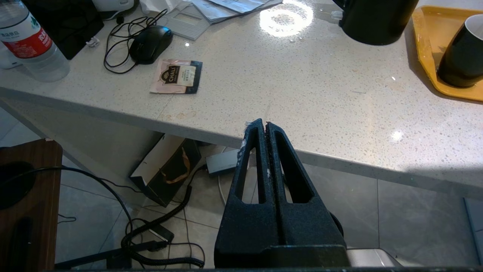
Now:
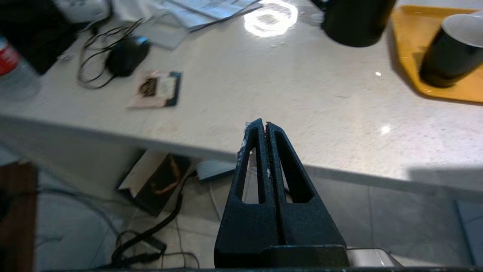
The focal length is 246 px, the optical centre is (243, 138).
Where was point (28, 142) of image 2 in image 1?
[52, 124]
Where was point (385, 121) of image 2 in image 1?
[400, 118]
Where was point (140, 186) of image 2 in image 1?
[151, 175]
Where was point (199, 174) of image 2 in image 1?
[208, 167]
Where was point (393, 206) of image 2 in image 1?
[402, 210]
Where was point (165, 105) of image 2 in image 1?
[186, 92]
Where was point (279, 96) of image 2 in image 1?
[296, 88]
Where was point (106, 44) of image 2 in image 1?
[131, 32]
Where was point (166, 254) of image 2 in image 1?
[173, 243]
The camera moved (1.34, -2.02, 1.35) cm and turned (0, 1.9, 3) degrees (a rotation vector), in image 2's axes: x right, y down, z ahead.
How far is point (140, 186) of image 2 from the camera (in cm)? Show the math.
Same point in image 1: (151, 175)
Lens distortion: small
Corrected for the turn = (151, 175) rotated by (0, -1.9, -3) degrees = (144, 181)
Disparity in y = 181 - 186 = -5 px, too small to triangulate
Depth ≈ 96.4 cm
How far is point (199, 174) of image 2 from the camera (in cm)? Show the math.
Same point in image 1: (208, 167)
Lens distortion: small
Corrected for the turn = (208, 167) rotated by (0, -1.9, -3) degrees = (201, 169)
Disparity in y = 169 - 174 = -5 px, too small to triangulate
Depth ≈ 122.6 cm
